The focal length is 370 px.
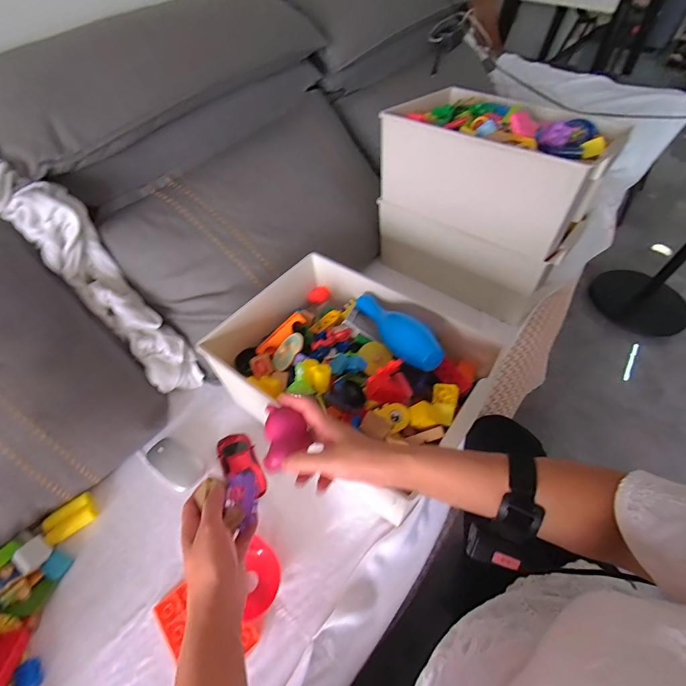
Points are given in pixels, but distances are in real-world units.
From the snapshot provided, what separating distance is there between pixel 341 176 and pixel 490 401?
61.6 cm

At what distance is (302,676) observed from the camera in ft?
1.506

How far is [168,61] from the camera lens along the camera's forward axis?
26.65 inches

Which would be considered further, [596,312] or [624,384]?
[596,312]

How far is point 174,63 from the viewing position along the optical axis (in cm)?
68.9

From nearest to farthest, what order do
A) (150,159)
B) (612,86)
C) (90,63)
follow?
(90,63)
(150,159)
(612,86)

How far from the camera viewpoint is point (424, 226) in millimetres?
822

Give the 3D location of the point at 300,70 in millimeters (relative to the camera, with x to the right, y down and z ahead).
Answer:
(-103, -658, 899)

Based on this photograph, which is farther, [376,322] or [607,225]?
[607,225]

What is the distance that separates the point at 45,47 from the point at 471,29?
1272mm

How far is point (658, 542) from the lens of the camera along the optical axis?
0.836ft

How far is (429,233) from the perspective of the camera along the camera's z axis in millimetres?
828

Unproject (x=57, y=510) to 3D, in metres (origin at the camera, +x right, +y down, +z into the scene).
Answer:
(-0.442, 0.259, 0.577)

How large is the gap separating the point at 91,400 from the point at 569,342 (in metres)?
1.390

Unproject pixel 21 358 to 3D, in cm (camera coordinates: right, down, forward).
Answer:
(-44.9, 2.2, 52.1)

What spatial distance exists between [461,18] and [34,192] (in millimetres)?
1429

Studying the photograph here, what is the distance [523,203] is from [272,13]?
69.7 centimetres

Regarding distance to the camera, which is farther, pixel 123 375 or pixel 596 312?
pixel 596 312

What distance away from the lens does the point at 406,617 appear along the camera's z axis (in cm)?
78.9

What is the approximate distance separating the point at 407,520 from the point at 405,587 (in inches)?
3.60

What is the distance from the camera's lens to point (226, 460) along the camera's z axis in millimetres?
622

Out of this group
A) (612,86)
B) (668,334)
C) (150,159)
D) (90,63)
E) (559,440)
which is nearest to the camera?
(90,63)

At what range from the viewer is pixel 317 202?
829mm
